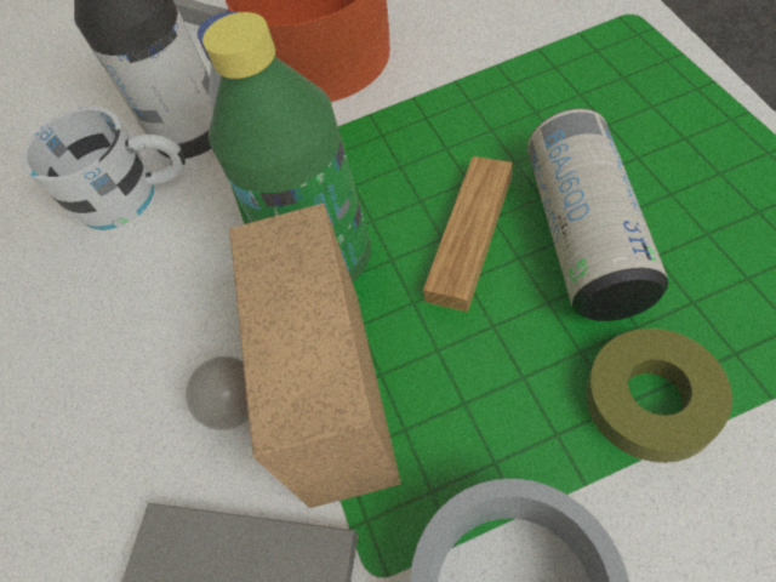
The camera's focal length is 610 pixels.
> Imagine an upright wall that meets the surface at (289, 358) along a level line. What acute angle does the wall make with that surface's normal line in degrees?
0
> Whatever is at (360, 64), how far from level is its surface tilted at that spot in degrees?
86
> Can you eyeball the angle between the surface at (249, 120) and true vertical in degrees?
31
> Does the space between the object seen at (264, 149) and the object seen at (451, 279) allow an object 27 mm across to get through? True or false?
true
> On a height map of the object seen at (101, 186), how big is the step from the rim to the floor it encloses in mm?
54
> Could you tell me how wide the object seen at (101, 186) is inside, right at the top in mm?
65
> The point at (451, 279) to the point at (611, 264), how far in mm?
97
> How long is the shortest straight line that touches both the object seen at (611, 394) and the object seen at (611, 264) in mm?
15
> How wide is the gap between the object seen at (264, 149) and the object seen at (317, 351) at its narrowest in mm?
8
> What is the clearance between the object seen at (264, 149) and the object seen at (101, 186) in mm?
93
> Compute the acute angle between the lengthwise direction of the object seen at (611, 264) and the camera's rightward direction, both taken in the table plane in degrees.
85
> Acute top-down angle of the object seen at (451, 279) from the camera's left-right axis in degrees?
70
